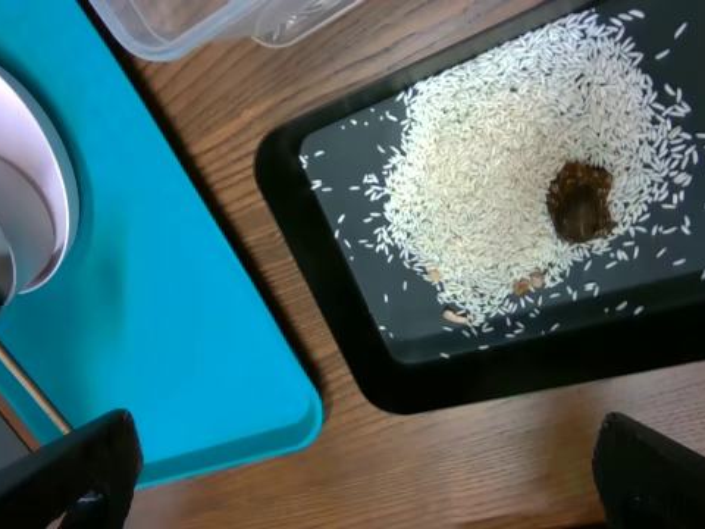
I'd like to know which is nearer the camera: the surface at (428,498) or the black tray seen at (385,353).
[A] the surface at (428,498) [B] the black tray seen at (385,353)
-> B
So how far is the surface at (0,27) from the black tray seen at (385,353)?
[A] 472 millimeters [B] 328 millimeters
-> B
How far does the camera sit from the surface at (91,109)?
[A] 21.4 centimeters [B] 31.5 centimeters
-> B
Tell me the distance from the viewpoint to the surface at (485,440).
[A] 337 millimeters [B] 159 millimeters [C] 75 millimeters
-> A
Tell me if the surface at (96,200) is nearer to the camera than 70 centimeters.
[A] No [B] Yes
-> B
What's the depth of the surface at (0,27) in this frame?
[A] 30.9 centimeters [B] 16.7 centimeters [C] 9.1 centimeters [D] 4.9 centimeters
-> A
